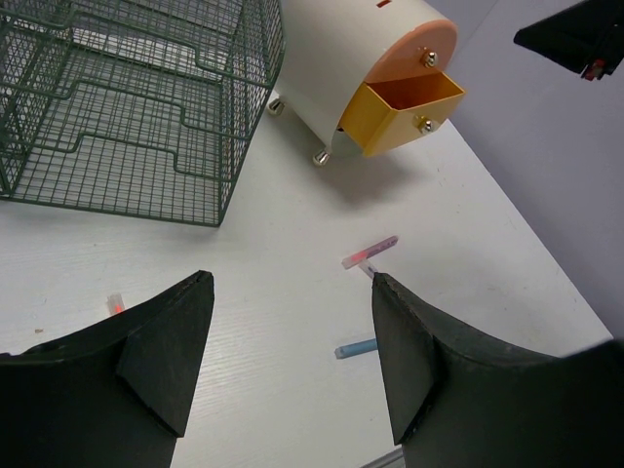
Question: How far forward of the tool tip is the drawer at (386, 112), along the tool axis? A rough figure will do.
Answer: 34cm

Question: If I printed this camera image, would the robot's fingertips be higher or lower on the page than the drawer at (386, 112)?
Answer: lower

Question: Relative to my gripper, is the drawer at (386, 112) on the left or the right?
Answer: right

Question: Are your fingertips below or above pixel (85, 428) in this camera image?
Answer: above

